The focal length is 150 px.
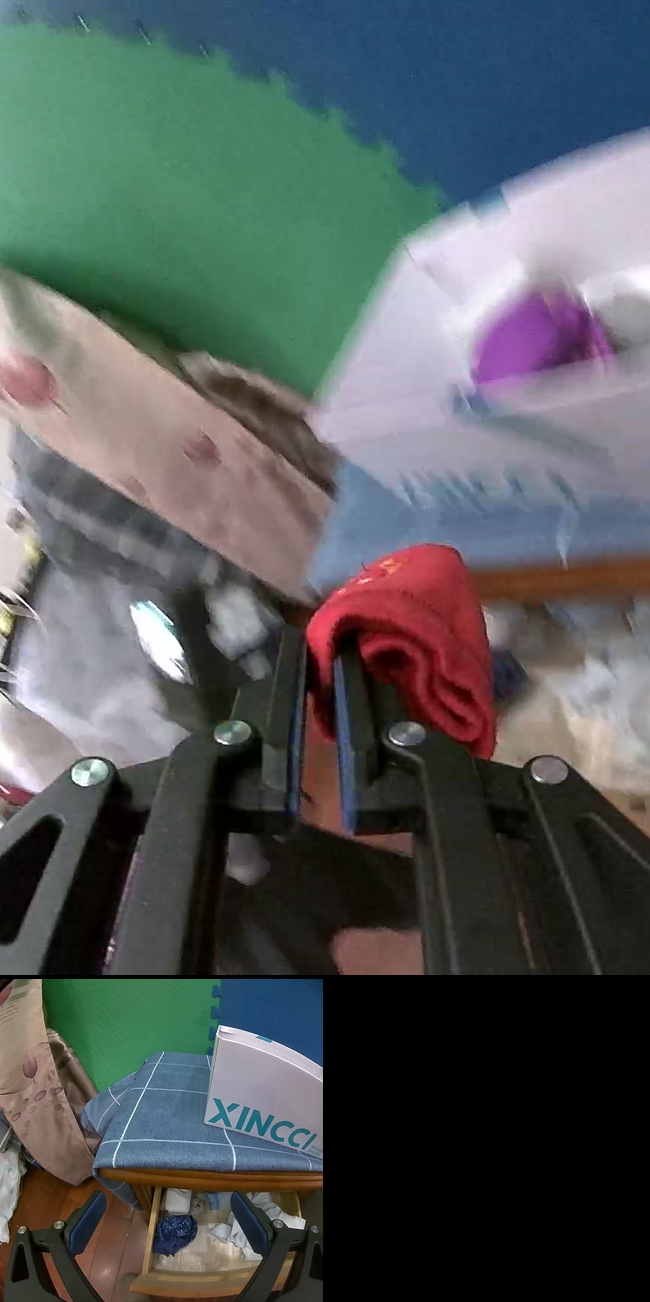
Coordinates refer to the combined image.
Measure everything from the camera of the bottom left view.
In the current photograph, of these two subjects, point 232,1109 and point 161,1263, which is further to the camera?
point 161,1263

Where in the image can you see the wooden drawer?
[151,1230]

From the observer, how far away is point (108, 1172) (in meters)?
0.17

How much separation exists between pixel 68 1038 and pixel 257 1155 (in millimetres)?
708

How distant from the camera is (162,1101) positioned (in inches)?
9.10

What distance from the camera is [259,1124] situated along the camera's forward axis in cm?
16.3

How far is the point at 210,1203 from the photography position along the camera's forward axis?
1.070ft

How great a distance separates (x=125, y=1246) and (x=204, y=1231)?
14.19 inches

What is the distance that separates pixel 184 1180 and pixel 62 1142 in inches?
20.10

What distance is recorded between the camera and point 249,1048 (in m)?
0.11

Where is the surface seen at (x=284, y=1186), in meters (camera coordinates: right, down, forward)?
(0.161, 0.059, 0.146)

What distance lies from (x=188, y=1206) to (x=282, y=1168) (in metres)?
0.21

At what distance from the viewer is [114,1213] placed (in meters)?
0.57

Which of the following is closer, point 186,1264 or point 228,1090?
point 228,1090

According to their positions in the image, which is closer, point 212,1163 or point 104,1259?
point 212,1163

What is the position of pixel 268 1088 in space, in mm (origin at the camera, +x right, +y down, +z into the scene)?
(111, -57, 127)

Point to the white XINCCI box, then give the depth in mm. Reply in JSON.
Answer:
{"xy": [269, 1098], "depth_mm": 133}

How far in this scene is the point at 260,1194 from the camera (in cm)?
29.7

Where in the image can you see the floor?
[40, 1202]

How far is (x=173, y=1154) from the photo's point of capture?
6.01 inches
